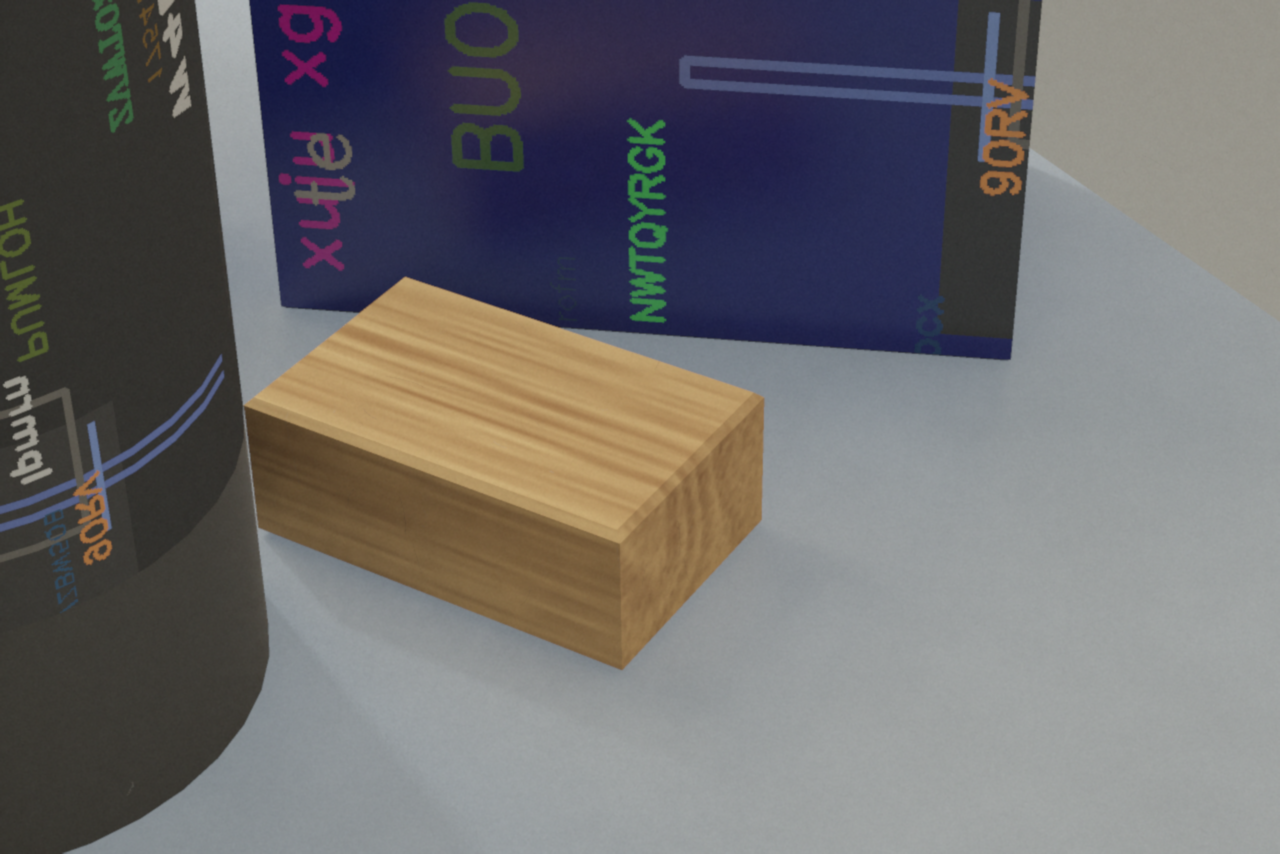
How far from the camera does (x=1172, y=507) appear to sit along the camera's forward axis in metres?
0.418

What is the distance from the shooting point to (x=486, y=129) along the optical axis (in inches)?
17.33

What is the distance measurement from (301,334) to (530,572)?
0.313ft

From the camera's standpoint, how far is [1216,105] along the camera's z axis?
2.418 meters

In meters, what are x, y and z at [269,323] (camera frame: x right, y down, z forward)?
(-0.065, -0.018, 0.464)

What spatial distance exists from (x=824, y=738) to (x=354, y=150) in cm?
13.8

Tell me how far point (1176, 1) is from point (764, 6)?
225.8cm

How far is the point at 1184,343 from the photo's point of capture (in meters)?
0.456

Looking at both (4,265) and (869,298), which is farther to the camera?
(869,298)

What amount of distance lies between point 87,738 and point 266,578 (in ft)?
0.200

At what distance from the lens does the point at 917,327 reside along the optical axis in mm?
450

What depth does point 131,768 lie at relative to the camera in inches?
14.07

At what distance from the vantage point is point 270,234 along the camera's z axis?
48.9 centimetres

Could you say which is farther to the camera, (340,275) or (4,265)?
(340,275)

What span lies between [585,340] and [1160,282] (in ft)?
0.391

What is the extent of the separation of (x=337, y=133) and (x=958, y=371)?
0.113 metres

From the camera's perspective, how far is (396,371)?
1.330ft

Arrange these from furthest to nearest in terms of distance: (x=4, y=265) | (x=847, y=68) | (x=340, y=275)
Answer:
(x=340, y=275), (x=847, y=68), (x=4, y=265)

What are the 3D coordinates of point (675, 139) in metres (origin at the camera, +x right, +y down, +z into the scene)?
(0.006, -0.048, 0.436)

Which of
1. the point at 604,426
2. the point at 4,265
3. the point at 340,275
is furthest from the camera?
the point at 340,275

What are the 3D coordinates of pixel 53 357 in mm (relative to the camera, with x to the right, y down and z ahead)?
(-71, -8, 317)

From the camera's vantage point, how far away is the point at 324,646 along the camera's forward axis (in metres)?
0.392

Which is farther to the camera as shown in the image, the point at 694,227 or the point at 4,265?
the point at 694,227
